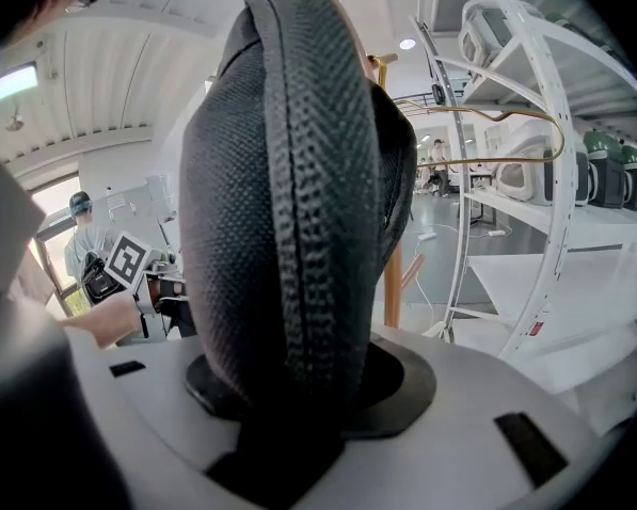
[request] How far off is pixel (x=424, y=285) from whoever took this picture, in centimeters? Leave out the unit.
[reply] 116.2
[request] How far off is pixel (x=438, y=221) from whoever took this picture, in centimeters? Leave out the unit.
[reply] 225.0
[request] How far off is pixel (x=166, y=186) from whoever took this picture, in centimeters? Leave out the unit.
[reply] 189.7
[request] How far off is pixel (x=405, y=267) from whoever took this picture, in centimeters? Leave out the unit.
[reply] 145.7
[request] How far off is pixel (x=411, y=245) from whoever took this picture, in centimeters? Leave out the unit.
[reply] 180.9
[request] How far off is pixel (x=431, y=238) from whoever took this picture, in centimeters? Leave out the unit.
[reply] 183.3
